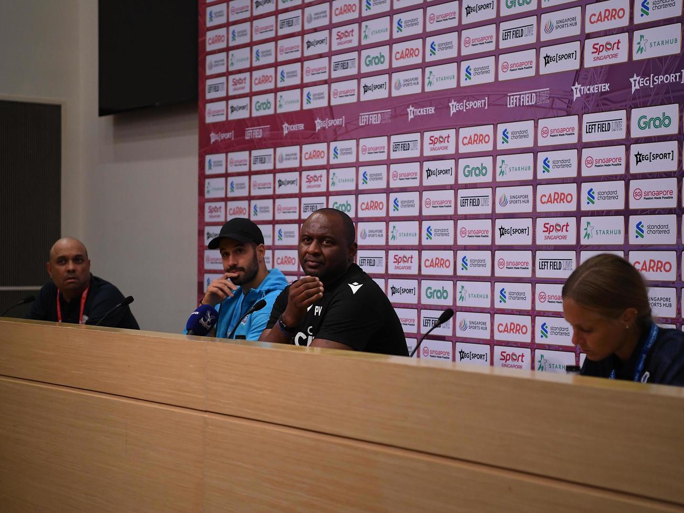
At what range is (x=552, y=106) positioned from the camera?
3229mm

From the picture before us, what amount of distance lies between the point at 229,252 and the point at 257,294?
8.8 inches

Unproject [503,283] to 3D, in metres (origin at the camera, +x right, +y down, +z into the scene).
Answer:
(0.74, 0.13, 3.39)

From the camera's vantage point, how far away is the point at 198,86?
483 cm

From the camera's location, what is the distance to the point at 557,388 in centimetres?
125

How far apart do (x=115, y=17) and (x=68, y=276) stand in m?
2.49

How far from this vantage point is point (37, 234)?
5.71m

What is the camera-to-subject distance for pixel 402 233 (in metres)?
3.76

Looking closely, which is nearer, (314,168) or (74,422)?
(74,422)

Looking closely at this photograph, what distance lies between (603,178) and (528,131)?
15.7 inches

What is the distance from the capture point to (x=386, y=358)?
5.05ft

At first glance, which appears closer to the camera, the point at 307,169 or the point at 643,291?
the point at 643,291

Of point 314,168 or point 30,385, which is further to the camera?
point 314,168

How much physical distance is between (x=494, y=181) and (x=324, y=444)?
213cm

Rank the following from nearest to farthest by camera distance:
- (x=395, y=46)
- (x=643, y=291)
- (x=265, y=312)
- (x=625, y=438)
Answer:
(x=625, y=438) → (x=643, y=291) → (x=265, y=312) → (x=395, y=46)

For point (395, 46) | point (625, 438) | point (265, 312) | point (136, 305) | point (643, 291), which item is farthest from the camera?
point (136, 305)

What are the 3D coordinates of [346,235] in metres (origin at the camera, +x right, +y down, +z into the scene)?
(0.02, -0.08, 2.65)

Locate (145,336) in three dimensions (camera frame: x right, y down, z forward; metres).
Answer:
(-0.52, 0.21, 1.94)

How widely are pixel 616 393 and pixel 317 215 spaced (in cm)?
160

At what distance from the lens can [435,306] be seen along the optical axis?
3.63 meters

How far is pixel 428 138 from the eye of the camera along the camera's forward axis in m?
3.64

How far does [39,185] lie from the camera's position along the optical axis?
18.9 feet

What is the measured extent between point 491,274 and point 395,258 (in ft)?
1.82
